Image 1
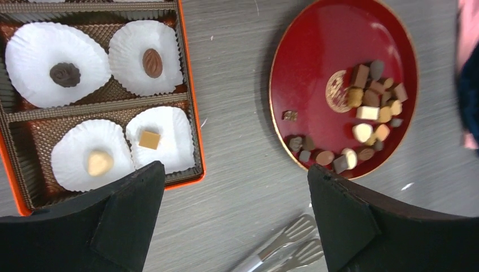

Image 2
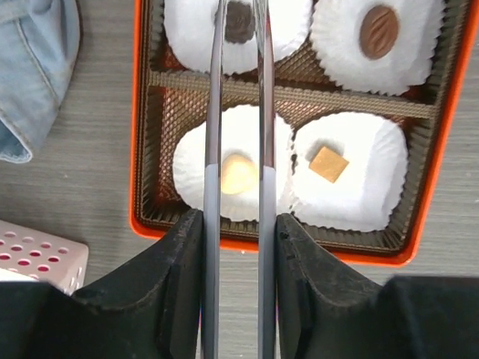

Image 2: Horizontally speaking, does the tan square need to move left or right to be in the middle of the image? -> left
